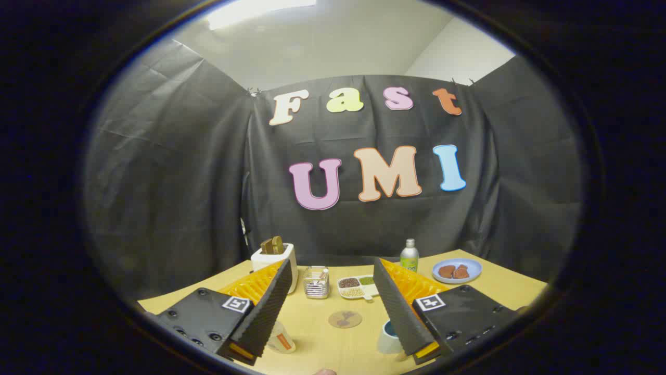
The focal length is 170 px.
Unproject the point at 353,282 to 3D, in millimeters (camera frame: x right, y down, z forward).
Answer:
(51, 339, 503)

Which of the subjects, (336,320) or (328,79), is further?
(328,79)

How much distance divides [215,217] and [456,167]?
130.5 centimetres

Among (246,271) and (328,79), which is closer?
(246,271)

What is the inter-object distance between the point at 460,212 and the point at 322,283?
0.806 m

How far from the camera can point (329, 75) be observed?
105.3cm

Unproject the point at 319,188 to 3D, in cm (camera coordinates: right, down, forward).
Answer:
(-10.1, -3.6, 88.8)

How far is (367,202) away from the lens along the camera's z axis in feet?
2.783

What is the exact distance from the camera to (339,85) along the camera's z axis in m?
0.944

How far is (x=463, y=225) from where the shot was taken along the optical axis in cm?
74.5

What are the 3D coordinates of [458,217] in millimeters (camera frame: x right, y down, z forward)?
(651, 144, 757)

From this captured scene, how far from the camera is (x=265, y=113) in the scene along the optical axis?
3.142 feet

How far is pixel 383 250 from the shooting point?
0.813 metres

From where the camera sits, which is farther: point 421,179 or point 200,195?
point 421,179

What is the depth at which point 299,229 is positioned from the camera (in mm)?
881

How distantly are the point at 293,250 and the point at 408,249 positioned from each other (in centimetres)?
40.3

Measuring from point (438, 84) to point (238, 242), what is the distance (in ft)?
5.947

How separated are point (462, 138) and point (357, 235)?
0.938m

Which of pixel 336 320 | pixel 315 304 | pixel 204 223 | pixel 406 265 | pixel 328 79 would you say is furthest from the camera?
pixel 328 79

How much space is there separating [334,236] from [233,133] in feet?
2.946

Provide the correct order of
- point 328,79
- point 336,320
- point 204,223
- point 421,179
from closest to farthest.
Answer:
point 336,320
point 204,223
point 421,179
point 328,79

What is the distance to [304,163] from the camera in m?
0.913

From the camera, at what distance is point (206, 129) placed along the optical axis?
2.037ft
